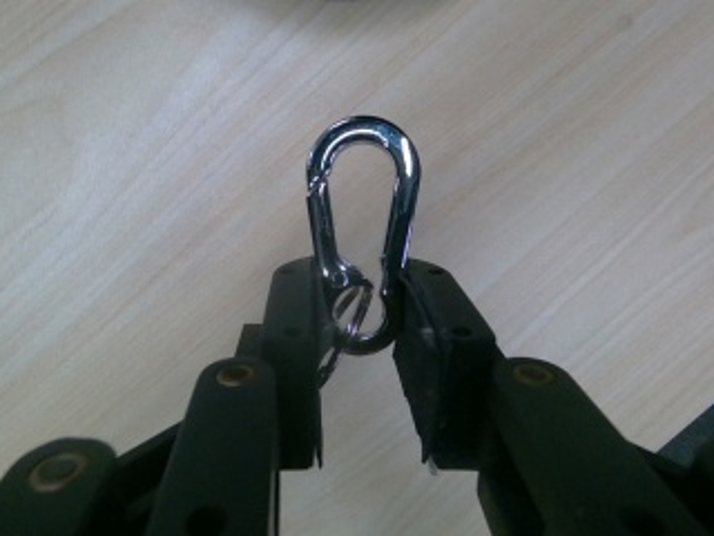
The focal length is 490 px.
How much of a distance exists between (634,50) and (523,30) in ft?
0.15

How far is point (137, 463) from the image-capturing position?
2.47 inches

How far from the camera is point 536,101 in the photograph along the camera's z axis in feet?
0.59

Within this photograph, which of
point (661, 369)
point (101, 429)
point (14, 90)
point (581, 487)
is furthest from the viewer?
point (661, 369)

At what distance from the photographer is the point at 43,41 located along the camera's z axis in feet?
0.46

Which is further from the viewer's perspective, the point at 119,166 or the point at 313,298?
the point at 119,166

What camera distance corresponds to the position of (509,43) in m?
0.17

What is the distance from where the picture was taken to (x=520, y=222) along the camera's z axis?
18.6 cm

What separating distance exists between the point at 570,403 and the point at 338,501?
0.15 m

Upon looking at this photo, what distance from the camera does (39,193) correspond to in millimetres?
147

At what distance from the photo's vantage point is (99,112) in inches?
5.81

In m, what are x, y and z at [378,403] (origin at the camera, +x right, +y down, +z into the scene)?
(0.008, 0.052, 0.186)

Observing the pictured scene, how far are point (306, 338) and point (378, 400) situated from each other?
0.382ft

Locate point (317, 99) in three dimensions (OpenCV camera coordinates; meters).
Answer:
(-0.013, -0.057, 0.163)

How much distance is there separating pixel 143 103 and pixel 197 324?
0.08 metres

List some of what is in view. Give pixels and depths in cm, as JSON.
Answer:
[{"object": "wooden table", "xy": [63, 168], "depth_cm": 14.8}, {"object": "shiny steel carabiner", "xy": [364, 224], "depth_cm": 17.3}]

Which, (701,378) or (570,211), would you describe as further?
(701,378)

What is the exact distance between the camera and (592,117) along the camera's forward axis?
186 mm
